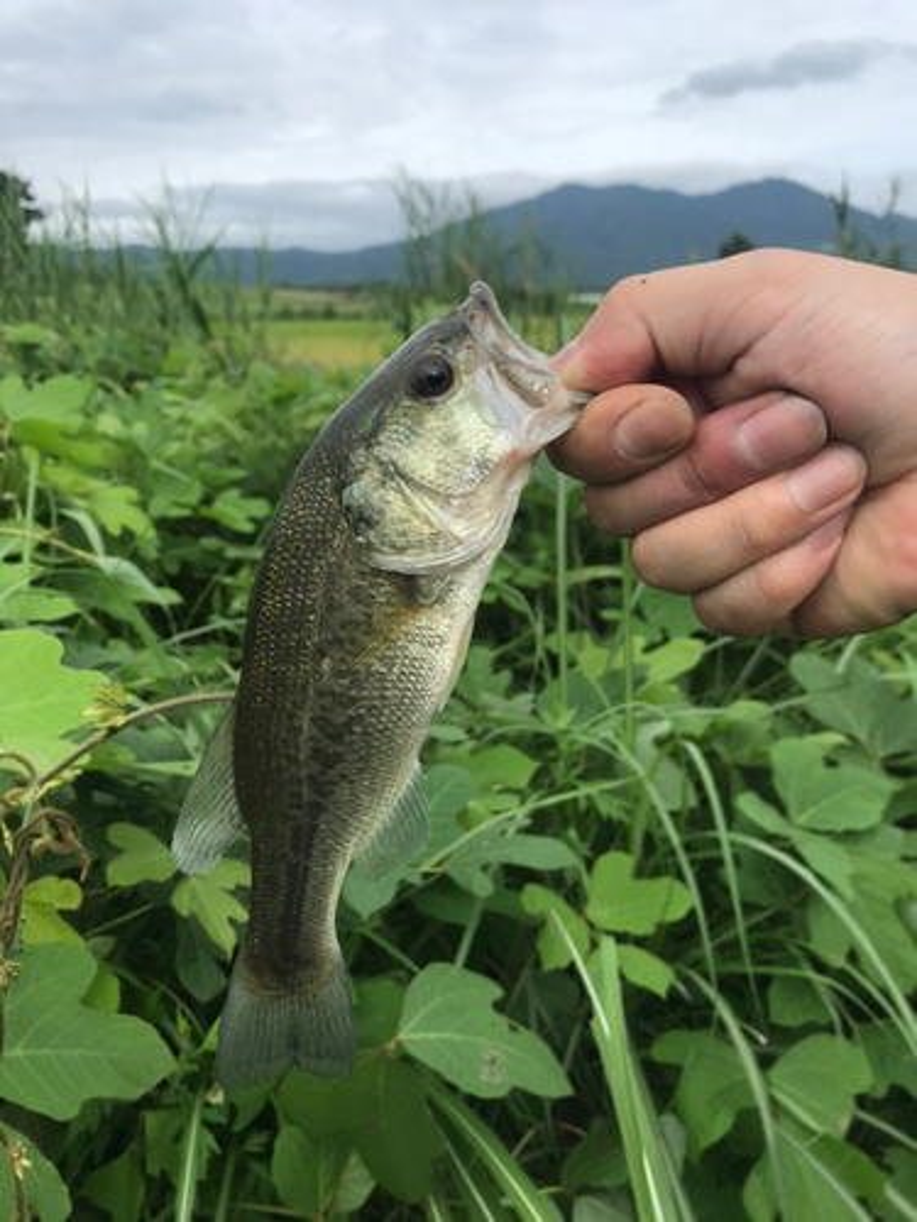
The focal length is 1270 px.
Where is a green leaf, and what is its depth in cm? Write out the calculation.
Pixel: (475, 1037)
Opposite edges: (409, 988), (558, 1096)
Size in the image = √((558 - 409)² + (1096 - 988)²) = 184 px
Actual size ≈ 6.2 cm
Distance from the camera = focal length × actual size / size in the image = 1270 × 6.2 / 184 = 42.8 cm
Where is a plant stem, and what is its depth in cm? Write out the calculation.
Pixel: (130, 722)
Opposite edges: (35, 783), (233, 692)
Size in the image = √((233 - 35)² + (783 - 692)²) = 218 px
Actual size ≈ 7.3 cm
Distance from the camera = focal length × actual size / size in the image = 1270 × 7.3 / 218 = 42.5 cm
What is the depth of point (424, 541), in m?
0.390
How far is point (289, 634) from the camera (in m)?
0.375
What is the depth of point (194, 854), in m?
0.382
